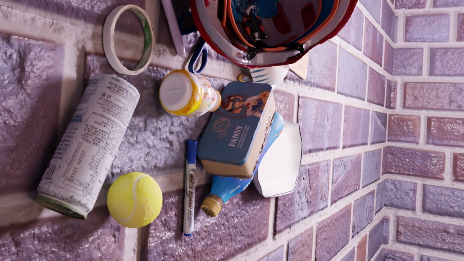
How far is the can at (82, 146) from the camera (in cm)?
47.5
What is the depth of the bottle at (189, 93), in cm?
64.4
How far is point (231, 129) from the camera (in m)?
0.712
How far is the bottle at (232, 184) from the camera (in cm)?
77.7
